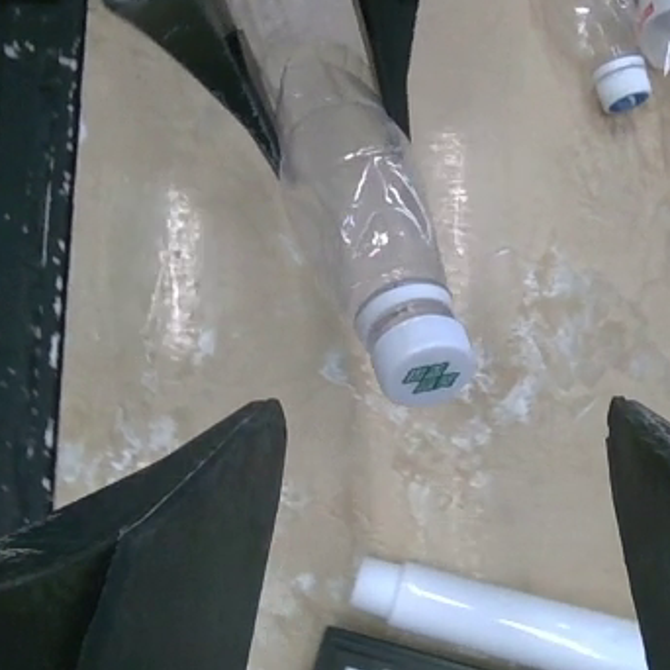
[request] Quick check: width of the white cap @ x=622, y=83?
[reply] Approximately 29 mm
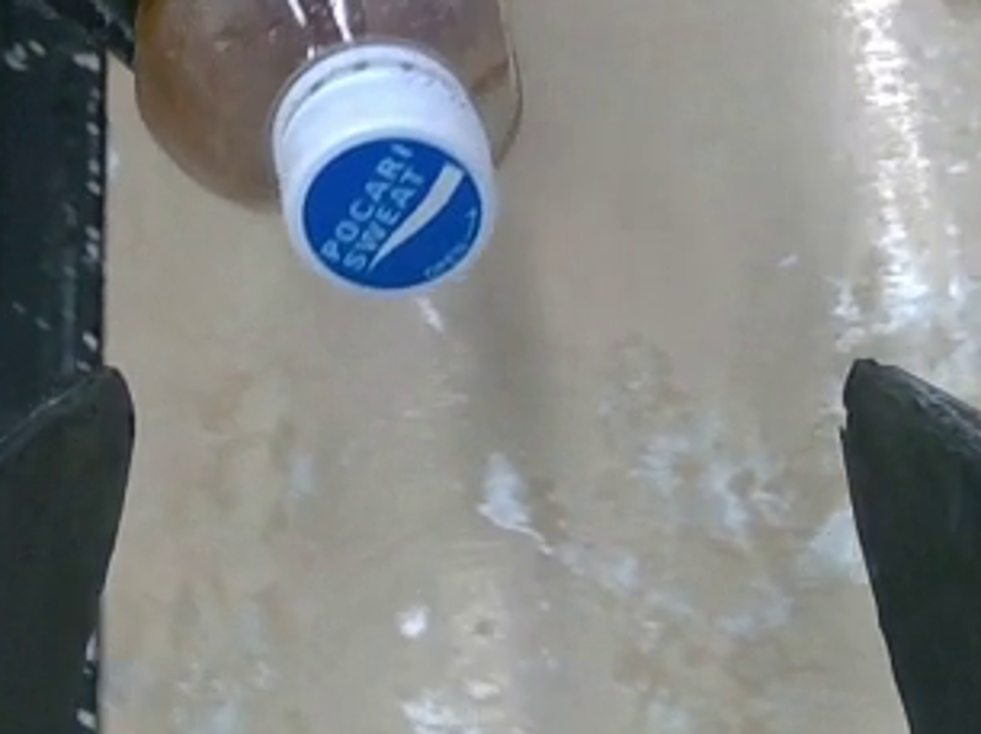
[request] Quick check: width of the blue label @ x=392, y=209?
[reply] Approximately 24 mm
